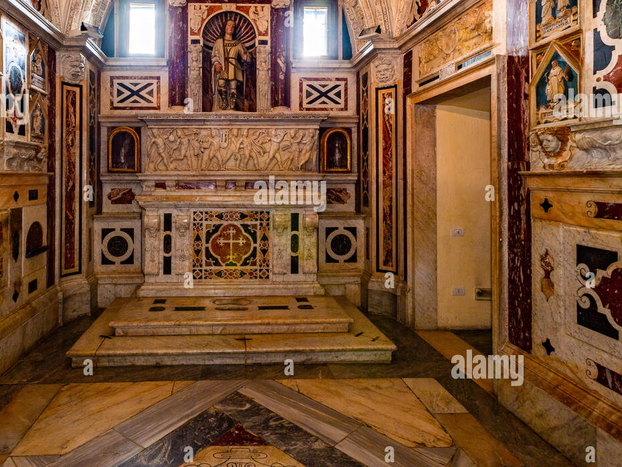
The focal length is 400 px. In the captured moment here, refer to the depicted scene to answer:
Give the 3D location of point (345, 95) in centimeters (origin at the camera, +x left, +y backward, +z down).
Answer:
(-63, -743, -257)

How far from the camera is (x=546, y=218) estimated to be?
11.8ft

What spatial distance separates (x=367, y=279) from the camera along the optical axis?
22.8 ft

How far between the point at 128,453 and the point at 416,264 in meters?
4.35

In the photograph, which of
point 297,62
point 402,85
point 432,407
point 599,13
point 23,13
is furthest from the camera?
point 297,62

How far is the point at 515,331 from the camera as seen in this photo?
398 centimetres

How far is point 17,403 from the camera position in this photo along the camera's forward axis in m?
3.67

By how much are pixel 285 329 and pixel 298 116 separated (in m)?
3.69

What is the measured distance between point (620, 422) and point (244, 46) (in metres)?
7.27

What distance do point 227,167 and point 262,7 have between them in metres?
3.05

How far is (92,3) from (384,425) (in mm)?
7189

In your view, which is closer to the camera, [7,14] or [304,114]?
[7,14]

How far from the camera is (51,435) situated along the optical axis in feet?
10.3

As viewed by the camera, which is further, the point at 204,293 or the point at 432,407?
the point at 204,293

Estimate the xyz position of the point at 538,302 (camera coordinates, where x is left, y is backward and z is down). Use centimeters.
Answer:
(-203, -371, 61)

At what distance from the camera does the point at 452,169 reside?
5.85 meters

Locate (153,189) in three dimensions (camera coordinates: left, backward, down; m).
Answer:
(2.67, -6.61, -0.74)

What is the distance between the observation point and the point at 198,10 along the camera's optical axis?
7.06 meters

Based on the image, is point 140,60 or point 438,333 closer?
point 438,333

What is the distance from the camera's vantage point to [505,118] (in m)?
4.02

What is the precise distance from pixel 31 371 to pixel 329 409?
3.33 metres

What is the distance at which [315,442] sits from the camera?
3151 mm

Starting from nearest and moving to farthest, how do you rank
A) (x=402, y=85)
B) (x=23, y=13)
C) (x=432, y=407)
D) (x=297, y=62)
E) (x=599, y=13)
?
(x=599, y=13)
(x=432, y=407)
(x=23, y=13)
(x=402, y=85)
(x=297, y=62)
